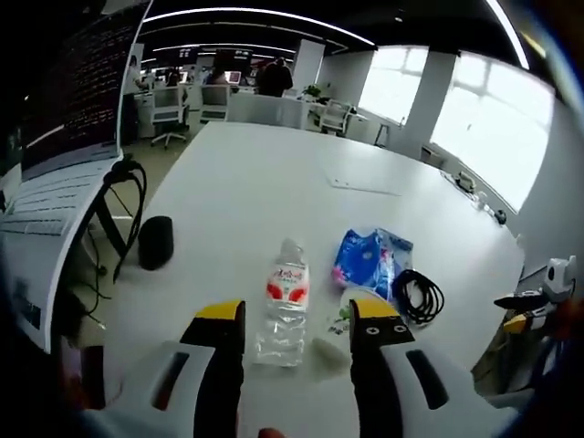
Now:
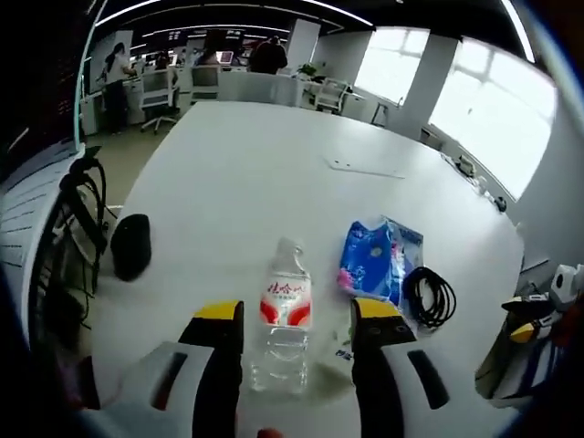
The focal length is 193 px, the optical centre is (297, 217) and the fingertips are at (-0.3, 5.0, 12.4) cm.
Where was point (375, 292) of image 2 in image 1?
[364, 285]
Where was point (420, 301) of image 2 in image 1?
[408, 299]
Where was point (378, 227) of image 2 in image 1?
[369, 234]
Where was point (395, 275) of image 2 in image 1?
[384, 274]
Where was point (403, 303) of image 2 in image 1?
[392, 300]
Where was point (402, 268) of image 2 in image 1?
[392, 271]
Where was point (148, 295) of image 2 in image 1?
[169, 281]
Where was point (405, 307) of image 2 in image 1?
[394, 303]
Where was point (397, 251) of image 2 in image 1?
[387, 255]
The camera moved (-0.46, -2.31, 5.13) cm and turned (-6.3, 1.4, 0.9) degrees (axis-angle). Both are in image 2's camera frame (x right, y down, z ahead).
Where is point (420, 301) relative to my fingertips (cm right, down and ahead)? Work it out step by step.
Match in image 1: (408, 299)
Lens distortion: too large to triangulate
Estimated depth ≈ 21.1 cm
Right of the camera ≈ 17.1 cm
Down from the camera ≈ 11.8 cm
From the fingertips = (right, down, depth) - fingertips = (17.1, 11.8, 21.1) - (-0.3, 5.0, 12.4) = (17.4, 6.8, 8.7) cm
Between the fingers? no
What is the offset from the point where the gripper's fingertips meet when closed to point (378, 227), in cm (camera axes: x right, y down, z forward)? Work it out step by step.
Match in image 1: (369, 234)
Lens distortion: small
Corrected for the turn = (369, 234) rotated by (6.3, -1.4, -0.9) degrees = (364, 212)
Shift in y = 212 - 227 = -15 px
Pixels from centre = 212 - 217 = -5 px
Depth = (focal length × move down - pixels from centre × move ahead) / shift = (193 × (-2.31) - (-5) × 5.13) / (-15) = (-445.83 - (-25.65)) / (-15) = -420.18 / (-15) = 28.0 cm
Right of the camera ≈ 12.4 cm
Down from the camera ≈ 1.6 cm
From the fingertips = (right, down, depth) - fingertips = (12.4, 1.6, 28.0) - (-0.3, 5.0, 12.4) = (12.7, -3.4, 15.6) cm
Between the fingers? no
